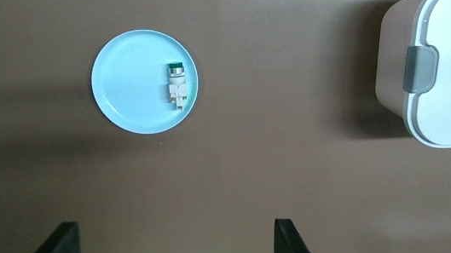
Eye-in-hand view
the blue plate distance from lens (cm): 58.4
the blue plate width estimate (cm): 18.5
